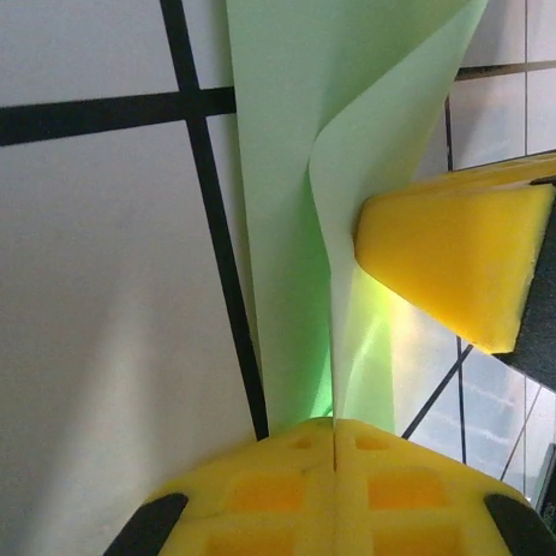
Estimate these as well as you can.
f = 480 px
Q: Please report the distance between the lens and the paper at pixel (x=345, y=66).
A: Roughly 9.9 cm.
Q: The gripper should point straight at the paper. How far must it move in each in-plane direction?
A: Move 0.3 cm to the right and 6.6 cm up.
